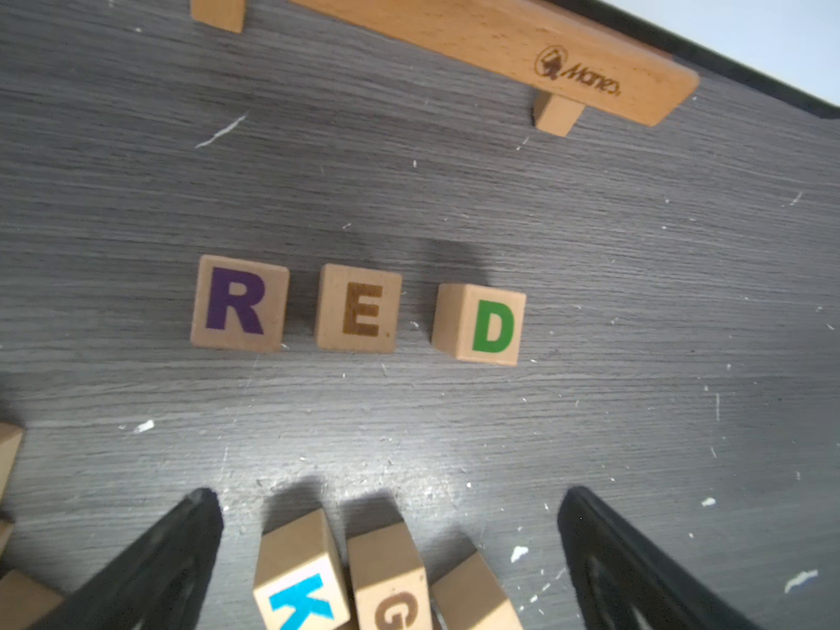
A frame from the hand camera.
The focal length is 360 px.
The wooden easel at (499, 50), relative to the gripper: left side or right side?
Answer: right
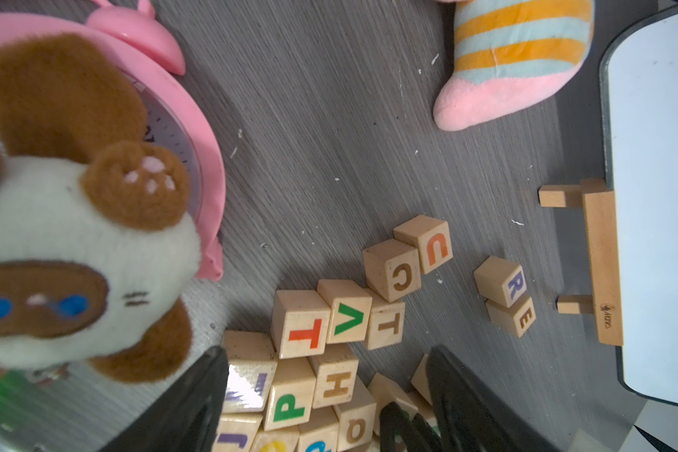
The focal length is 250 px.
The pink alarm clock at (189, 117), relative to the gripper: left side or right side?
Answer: left
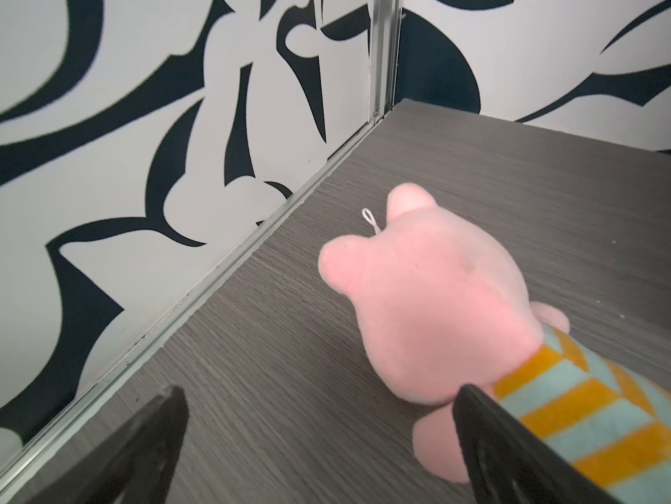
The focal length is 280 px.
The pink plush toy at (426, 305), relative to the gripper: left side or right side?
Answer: right
